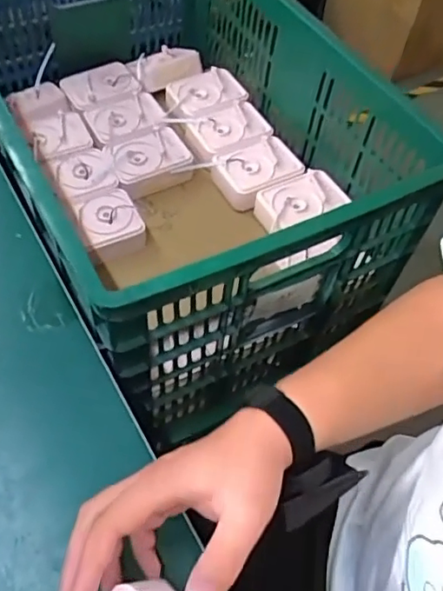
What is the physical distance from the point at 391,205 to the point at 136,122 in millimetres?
478

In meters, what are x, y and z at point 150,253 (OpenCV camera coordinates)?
(-0.102, -0.061, 0.790)

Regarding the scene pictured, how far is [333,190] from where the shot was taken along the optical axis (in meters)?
0.831

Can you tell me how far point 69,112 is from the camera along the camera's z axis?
0.897 metres

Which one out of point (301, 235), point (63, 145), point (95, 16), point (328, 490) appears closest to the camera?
point (328, 490)

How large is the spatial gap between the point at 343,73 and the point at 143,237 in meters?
0.355

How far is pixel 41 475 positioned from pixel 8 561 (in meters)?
0.068

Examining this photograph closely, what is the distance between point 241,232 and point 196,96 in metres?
0.270

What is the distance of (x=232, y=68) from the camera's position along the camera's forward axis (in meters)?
0.986

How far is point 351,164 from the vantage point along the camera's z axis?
802 mm

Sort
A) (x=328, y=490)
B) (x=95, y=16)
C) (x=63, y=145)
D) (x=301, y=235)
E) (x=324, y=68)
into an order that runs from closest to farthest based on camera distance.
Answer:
1. (x=328, y=490)
2. (x=301, y=235)
3. (x=324, y=68)
4. (x=63, y=145)
5. (x=95, y=16)

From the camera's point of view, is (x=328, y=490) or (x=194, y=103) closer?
(x=328, y=490)

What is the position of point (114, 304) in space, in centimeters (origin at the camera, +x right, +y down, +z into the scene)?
(-9.5, 0.8, 48.4)

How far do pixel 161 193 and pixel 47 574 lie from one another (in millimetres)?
564

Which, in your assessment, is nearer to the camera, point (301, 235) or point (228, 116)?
point (301, 235)

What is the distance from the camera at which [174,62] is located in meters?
0.973

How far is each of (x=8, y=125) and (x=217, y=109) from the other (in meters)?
0.391

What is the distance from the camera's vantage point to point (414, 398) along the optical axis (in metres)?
0.463

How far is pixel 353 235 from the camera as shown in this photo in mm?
629

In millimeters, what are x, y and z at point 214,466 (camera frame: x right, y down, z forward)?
(-5, 118, 387)

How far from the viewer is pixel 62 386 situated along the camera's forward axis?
52.0 centimetres

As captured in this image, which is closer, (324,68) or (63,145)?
(324,68)

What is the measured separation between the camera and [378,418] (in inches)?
18.15
